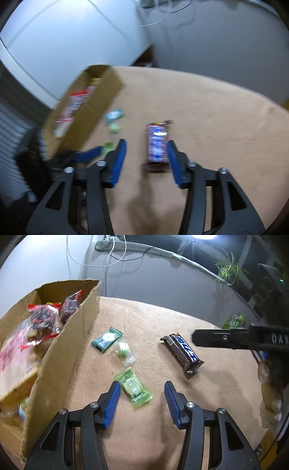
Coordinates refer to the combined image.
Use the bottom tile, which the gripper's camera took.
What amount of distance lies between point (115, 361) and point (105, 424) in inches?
3.53

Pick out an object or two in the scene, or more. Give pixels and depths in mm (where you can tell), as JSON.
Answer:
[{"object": "clear-wrapped green candy", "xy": [123, 351]}, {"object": "light green candy", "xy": [134, 387], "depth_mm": 122}, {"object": "brown chocolate bar", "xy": [182, 352], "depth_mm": 159}, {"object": "dark green candy", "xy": [106, 339], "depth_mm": 155}, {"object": "cardboard box", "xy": [59, 351], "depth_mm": 72}]

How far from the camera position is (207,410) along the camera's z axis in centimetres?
7.0

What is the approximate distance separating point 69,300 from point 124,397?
6.07 inches

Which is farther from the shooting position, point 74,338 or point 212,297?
point 212,297

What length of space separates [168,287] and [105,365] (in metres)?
0.64

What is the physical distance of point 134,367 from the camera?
14.4 cm

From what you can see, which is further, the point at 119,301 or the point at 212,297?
the point at 212,297

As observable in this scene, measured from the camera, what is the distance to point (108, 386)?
0.391 feet

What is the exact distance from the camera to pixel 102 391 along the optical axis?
4.47 inches

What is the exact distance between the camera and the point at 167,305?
0.66 meters

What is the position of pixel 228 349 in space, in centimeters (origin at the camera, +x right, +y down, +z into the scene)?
(25.3, -1.7, 25.3)

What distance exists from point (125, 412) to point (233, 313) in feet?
3.41

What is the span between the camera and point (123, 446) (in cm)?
8.1

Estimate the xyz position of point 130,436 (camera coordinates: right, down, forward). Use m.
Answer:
(-0.012, 0.082, 0.090)

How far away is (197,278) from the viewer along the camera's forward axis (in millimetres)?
496

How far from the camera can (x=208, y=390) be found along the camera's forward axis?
0.15 m

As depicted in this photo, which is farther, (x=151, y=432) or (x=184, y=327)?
(x=184, y=327)
